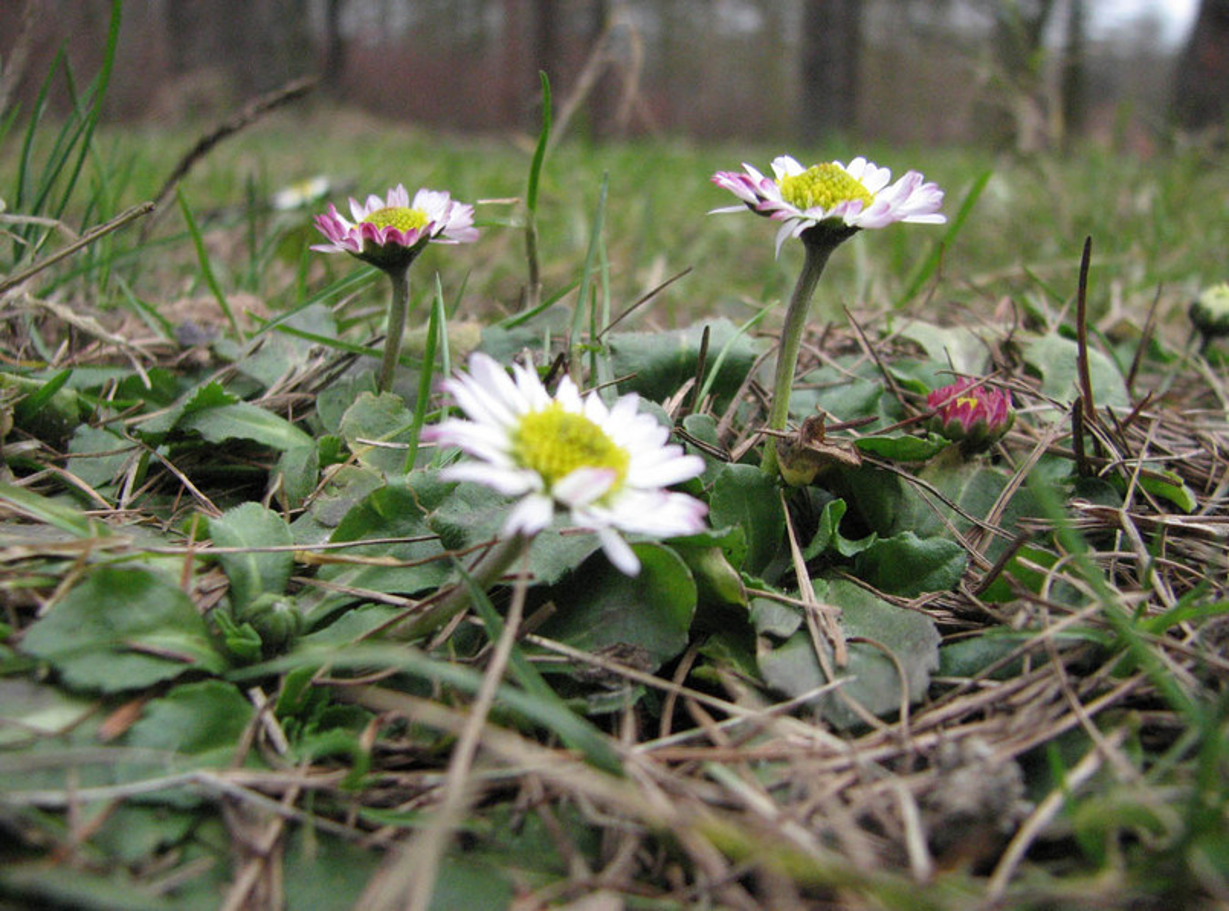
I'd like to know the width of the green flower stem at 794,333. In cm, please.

around 0.2 centimeters

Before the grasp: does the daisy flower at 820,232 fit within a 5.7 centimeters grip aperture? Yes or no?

yes

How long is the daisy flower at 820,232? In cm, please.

around 3.3 centimeters

